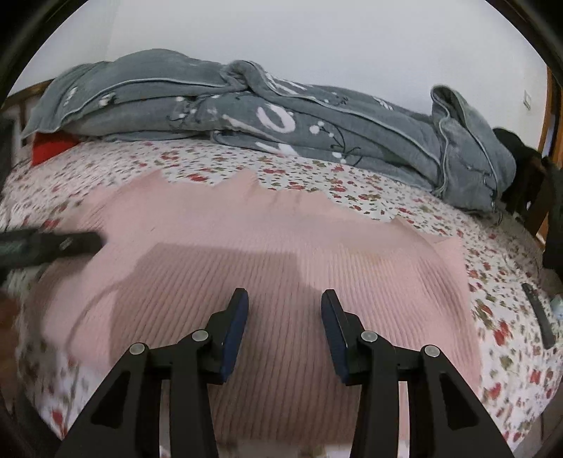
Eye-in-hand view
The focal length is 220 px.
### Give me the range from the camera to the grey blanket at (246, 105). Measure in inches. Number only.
16.8

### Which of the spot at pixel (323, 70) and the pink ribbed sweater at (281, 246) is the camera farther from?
spot at pixel (323, 70)

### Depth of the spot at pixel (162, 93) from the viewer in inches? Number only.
15.6

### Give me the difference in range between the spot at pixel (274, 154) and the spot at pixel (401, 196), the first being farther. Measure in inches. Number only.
2.5

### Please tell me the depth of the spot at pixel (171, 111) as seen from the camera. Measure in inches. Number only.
16.7

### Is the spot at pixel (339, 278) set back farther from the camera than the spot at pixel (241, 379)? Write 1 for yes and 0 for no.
1

